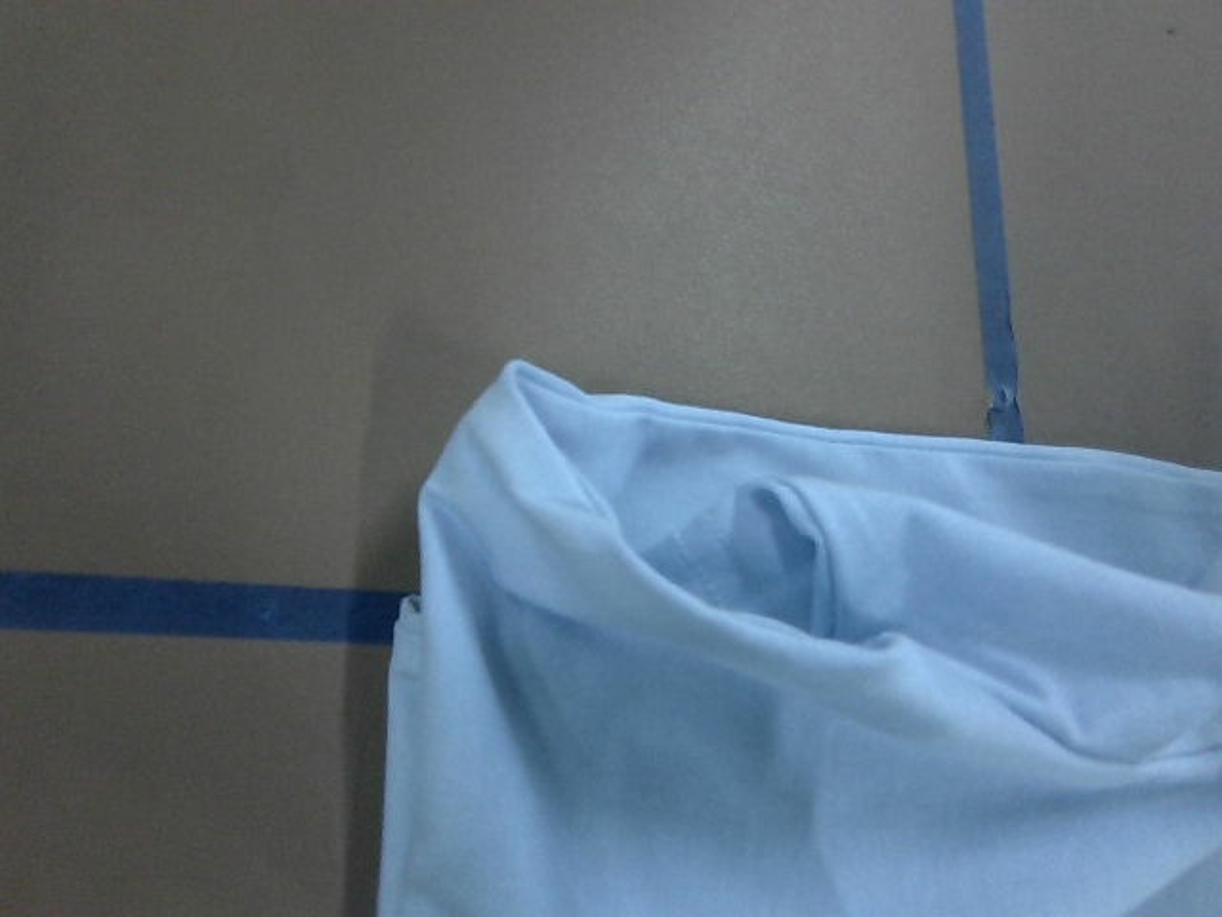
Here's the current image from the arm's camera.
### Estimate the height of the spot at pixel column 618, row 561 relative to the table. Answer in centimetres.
1.6 centimetres

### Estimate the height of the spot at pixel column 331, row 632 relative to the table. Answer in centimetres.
0.0 centimetres

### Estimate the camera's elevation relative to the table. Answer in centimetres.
17.7 centimetres

